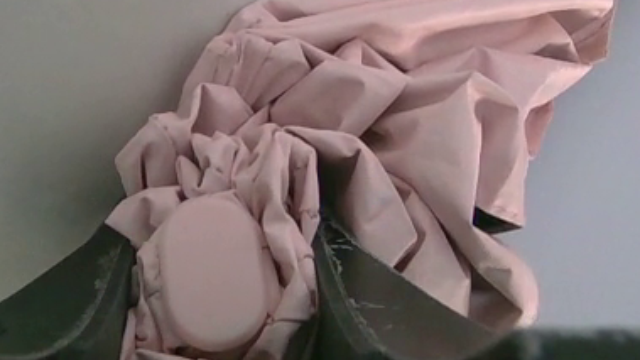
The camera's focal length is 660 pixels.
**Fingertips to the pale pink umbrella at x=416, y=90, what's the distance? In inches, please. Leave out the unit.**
2.1

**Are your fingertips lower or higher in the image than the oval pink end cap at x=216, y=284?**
higher

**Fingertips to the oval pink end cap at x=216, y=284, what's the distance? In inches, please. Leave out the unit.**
1.8

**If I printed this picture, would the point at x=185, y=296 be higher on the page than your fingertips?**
no

